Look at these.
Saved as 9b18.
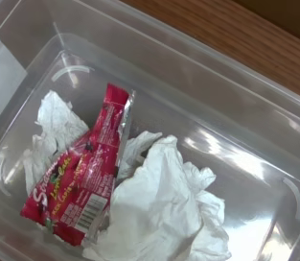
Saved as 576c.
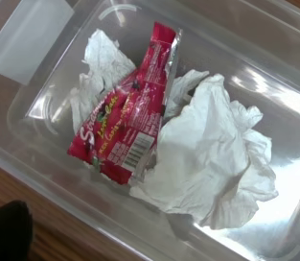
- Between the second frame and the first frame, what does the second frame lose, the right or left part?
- right
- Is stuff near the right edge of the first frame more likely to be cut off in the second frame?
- yes
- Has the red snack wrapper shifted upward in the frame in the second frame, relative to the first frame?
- yes
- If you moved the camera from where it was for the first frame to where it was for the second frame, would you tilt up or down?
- down
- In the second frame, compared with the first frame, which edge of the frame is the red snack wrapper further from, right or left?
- left
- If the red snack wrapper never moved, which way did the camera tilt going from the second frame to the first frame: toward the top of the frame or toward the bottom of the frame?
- toward the top of the frame
